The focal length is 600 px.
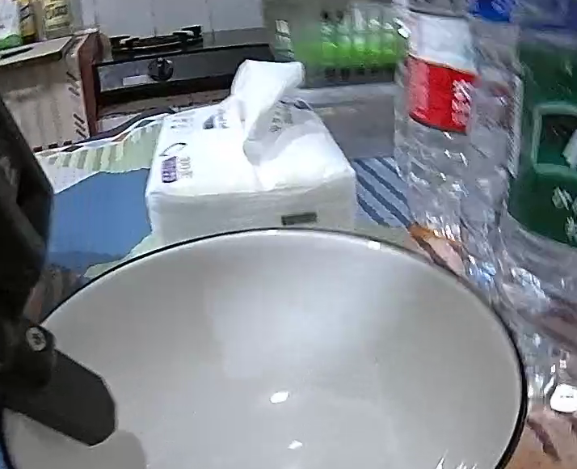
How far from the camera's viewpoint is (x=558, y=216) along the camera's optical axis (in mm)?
155

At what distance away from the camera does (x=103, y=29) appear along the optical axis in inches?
58.93

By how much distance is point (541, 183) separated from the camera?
15.7 cm

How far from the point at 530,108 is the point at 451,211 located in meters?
0.132

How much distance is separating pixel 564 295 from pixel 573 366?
0.025 metres

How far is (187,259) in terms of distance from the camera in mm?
147

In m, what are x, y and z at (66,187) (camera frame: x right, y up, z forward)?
(-0.154, 0.038, 0.406)

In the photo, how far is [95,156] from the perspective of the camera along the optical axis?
0.465 meters

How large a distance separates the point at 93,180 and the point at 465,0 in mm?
278

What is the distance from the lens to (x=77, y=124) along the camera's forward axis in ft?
3.821

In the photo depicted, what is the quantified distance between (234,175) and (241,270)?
0.108 meters

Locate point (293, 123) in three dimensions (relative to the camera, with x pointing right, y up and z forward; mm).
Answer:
(3, 52, 276)

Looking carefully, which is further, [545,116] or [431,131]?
[431,131]

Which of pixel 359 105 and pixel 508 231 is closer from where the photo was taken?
pixel 508 231

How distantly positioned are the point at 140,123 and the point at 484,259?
0.346 m

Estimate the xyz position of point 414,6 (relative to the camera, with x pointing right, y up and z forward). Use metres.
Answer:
(0.061, 0.112, 0.273)

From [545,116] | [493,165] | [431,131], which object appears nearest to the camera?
[545,116]

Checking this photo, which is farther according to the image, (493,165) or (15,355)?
(493,165)

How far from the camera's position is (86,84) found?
1.149m

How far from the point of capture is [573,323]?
0.161 m

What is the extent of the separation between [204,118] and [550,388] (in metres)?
0.222

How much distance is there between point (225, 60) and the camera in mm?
1272

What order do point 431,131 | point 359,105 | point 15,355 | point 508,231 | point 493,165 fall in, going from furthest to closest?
point 359,105, point 431,131, point 493,165, point 508,231, point 15,355
